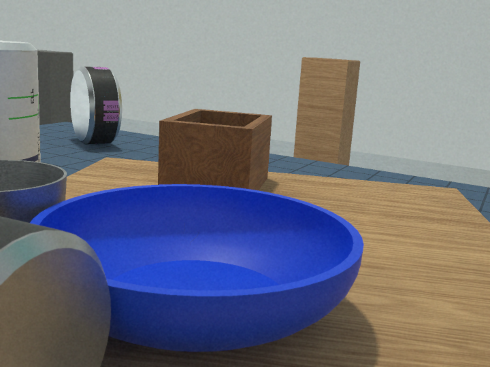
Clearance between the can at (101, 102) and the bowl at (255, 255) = 296mm
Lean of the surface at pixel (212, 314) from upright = 8°
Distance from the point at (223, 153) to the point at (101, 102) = 222mm
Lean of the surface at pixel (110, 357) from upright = 90°
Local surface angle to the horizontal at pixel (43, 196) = 87°
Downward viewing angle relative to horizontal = 14°
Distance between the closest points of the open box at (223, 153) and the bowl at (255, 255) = 96mm
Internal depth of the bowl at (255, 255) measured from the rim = 35mm
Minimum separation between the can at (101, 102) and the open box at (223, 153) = 120mm
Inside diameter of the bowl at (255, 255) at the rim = 136mm
